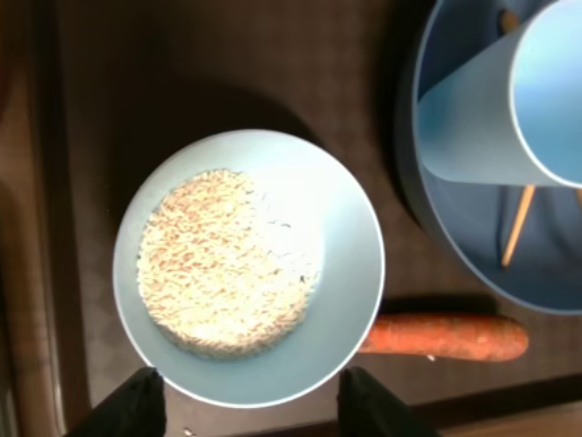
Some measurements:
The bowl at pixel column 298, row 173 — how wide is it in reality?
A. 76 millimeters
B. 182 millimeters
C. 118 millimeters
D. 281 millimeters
C
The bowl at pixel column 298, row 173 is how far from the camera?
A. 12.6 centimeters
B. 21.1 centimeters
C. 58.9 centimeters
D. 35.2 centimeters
B
